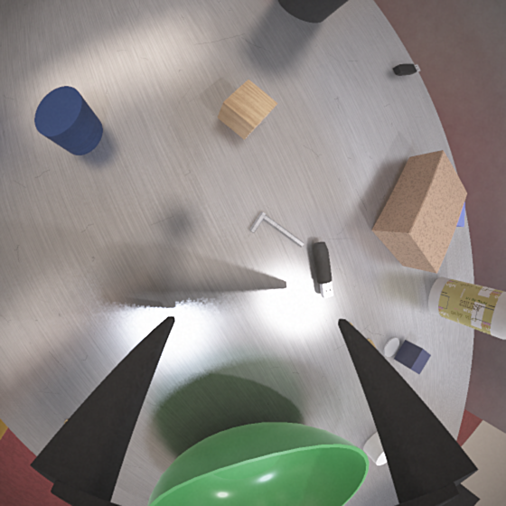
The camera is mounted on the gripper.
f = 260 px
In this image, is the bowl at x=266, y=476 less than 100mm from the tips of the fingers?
no

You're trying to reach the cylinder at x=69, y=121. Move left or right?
Going by the photo, left.

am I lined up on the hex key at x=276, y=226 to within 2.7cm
no

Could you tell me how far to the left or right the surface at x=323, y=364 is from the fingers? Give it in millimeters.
That's 59mm right.

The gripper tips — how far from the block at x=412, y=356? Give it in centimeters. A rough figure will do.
Estimated at 18cm.

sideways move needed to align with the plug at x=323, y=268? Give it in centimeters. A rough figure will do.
Should be 5cm right.

